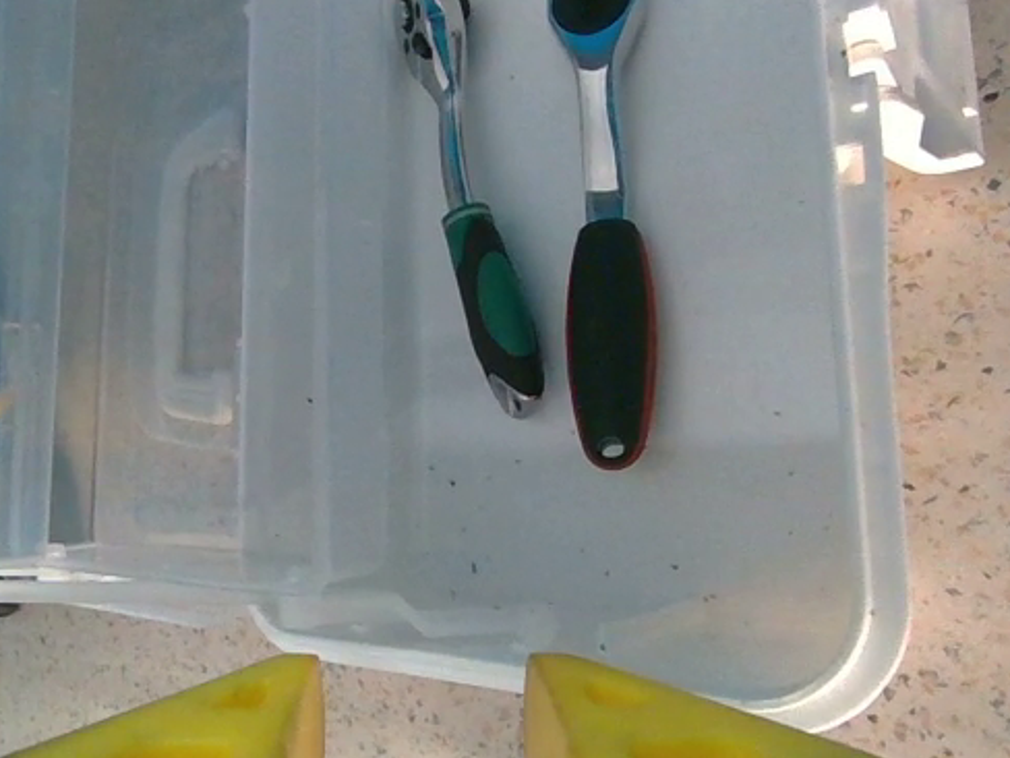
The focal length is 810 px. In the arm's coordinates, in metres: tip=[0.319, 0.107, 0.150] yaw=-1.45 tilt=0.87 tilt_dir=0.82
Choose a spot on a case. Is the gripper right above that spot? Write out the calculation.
Case: at (739, 512)
Going straight down, the gripper lands at: (762, 601)
Error right in the picture ≈ -0.003 m
Error up in the picture ≈ 0.022 m
Picture right, in the arm's axes = (cos(yaw), sin(yaw)) = (cos(-1.45), sin(-1.45)) = (0.121, -0.993)
Picture up, in the arm's axes = (-sin(yaw), cos(yaw)) = (0.993, 0.121)
Move = error right × picture right + error up × picture up = -0.003 × (0.121, -0.993) + 0.022 × (0.993, 0.121) = (0.021, 0.006) m
Target = tip + move = (0.319, 0.107) + (0.021, 0.006) = (0.340, 0.113) m
Distance to move = √(0.021² + 0.006²) = 0.022 m
Lined up (within 0.02 m)? 0.022 ≥ 0.02, so no
